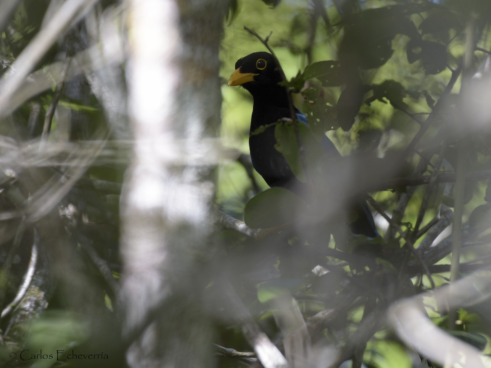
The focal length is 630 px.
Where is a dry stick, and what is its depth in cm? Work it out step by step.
Position in the image: (460, 173)
Endpoints: (450, 328), (469, 21)
Apparent size = √((469 - 450)² + (328 - 21)²) = 308 px
Physical size ≈ 30.7 cm
Depth = focal length × physical size / apparent size = 630 × 30.7 / 308 = 62.8 cm
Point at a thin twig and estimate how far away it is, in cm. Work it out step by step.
Position in the image: (434, 112)
Endpoints: (406, 155), (461, 64)
Apparent size = √((461 - 406)² + (155 - 64)²) = 106 px
Physical size ≈ 11.9 cm
Depth = focal length × physical size / apparent size = 630 × 11.9 / 106 = 70.7 cm
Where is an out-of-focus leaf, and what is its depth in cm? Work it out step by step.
Position in the image: (373, 36)
Endpoints: (339, 59), (408, 12)
Apparent size = √((408 - 339)² + (59 - 12)²) = 83 px
Physical size ≈ 10.0 cm
Depth = focal length × physical size / apparent size = 630 × 10.0 / 83 = 75.9 cm
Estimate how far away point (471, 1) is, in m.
0.63
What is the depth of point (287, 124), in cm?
68.5
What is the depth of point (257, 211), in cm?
70.4
